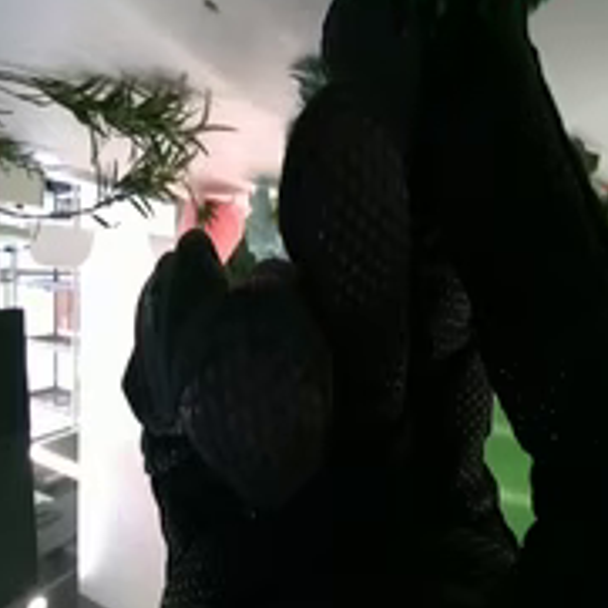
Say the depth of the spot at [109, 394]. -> 300.9 centimeters.
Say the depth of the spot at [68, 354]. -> 374.8 centimeters.
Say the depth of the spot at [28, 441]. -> 86.2 centimeters.
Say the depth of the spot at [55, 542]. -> 377.4 centimeters.
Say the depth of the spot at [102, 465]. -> 305.7 centimeters.
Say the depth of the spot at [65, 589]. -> 350.9 centimeters.
